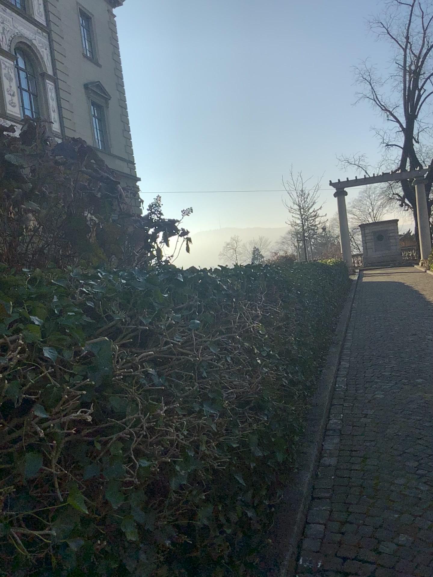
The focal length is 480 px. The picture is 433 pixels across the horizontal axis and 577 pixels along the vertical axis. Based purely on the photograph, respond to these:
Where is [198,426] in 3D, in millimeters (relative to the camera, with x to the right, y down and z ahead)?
(-66, 560, 1866)

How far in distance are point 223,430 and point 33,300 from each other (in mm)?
1098

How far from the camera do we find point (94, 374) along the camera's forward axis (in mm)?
1386

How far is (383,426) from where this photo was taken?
4078 mm

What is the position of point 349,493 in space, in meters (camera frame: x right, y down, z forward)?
(0.86, 1.35, 3.06)

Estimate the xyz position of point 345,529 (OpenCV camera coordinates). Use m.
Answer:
(0.73, 1.39, 2.69)

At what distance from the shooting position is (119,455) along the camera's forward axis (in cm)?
135

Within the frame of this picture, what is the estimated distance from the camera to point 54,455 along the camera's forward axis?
1.10 metres

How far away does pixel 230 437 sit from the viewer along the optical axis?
2111 millimetres

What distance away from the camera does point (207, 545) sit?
1706 mm

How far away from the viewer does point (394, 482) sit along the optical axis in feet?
10.3

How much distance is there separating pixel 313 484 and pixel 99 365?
2.35 m

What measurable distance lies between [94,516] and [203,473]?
0.54 m

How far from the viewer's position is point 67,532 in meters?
1.05

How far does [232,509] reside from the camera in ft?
6.23
